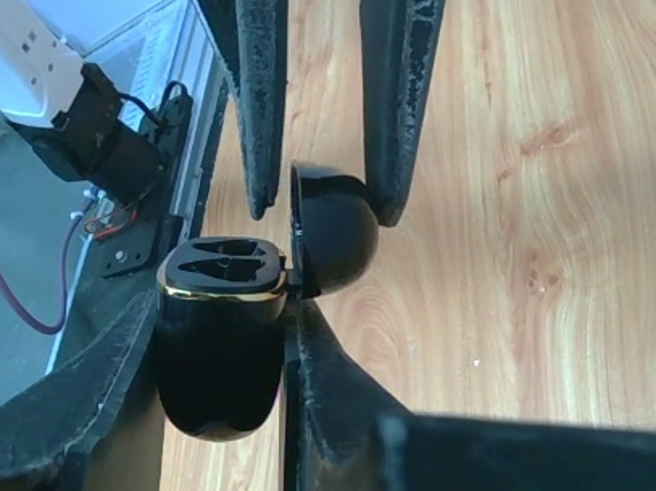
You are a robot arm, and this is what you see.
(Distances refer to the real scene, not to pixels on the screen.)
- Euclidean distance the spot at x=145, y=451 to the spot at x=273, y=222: 42.1 cm
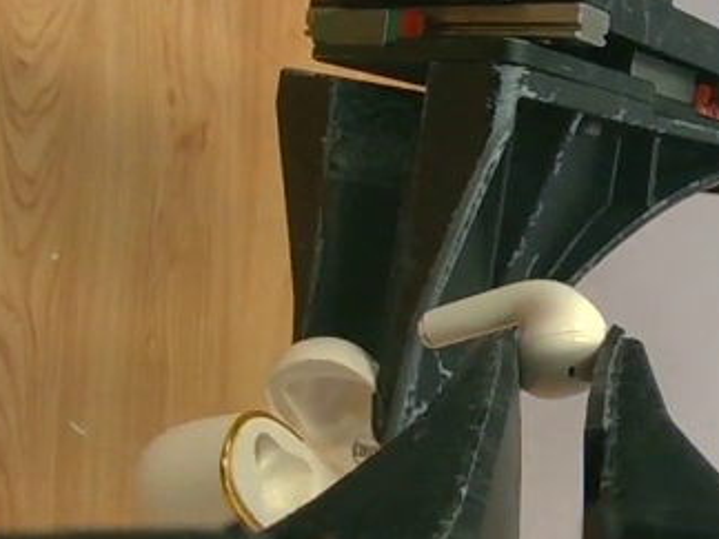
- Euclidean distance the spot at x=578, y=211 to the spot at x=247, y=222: 28.6 cm
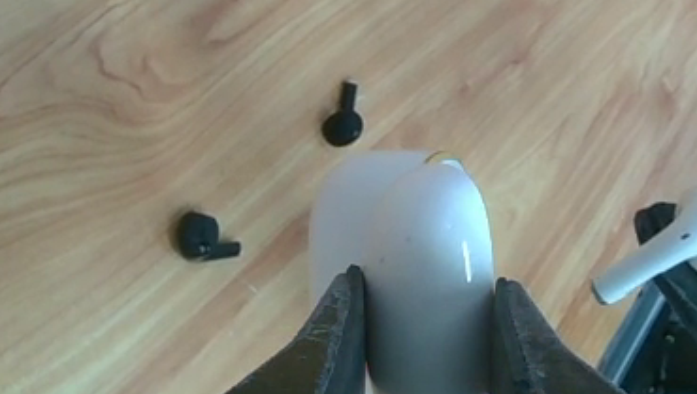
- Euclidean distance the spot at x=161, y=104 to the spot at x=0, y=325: 8.9 cm
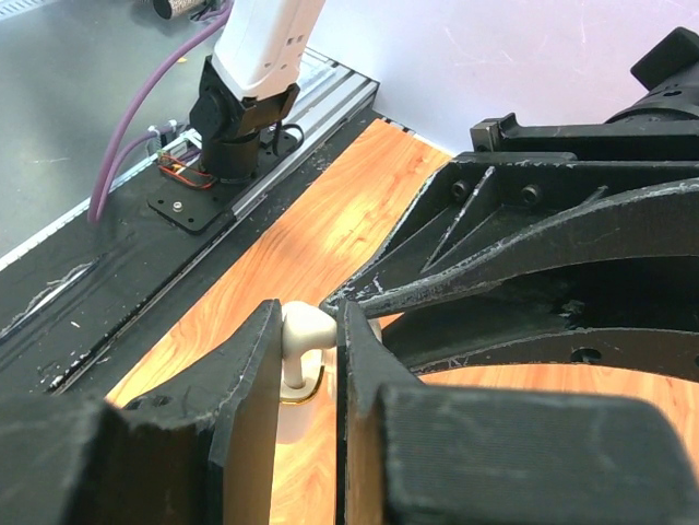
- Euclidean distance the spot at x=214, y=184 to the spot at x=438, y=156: 31.1 cm
